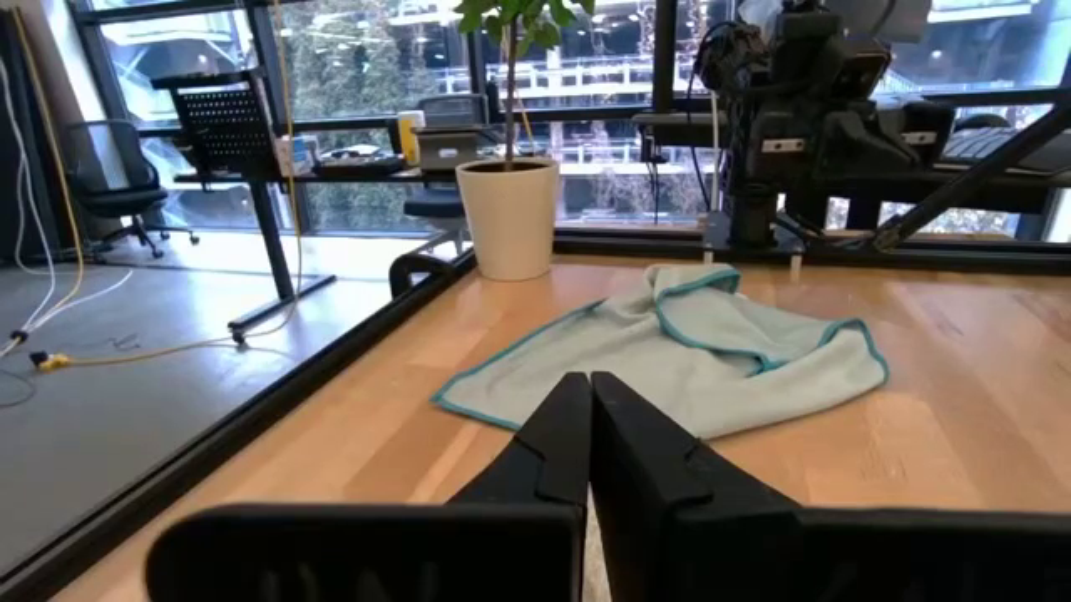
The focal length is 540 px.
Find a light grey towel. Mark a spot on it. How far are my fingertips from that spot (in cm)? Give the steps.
Where the fingertips would meet: at (590, 401), depth ≈ 11.0 cm
Light grey towel: at (738, 365), depth ≈ 45.6 cm
Ahead = object depth - fingertip depth = 45.6 - 11.0 = 34.6 cm
Right of the fingertips ≈ 15.7 cm
Down from the fingertips ≈ 3.0 cm
Total distance = sqrt(ahead^2 + right^2 + down^2) = sqrt(34.6^2 + 15.7^2 + 3.0^2) = 38.1 cm
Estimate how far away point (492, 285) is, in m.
0.69
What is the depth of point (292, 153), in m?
2.00
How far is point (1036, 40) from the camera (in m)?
2.24
